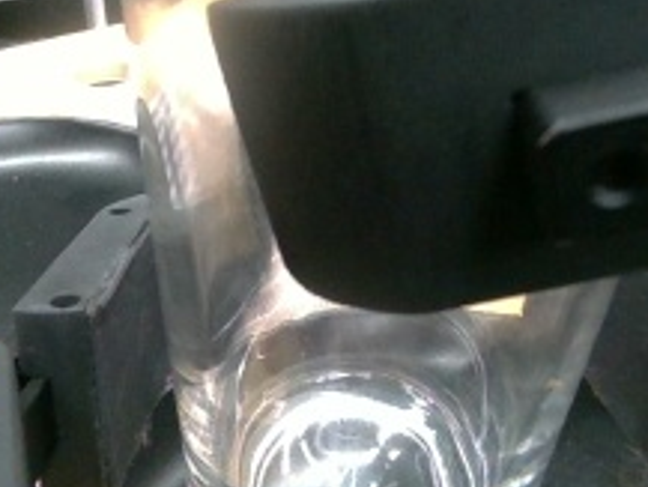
nearer to lens (point <64, 40> / point <219, 246>) ... point <219, 246>
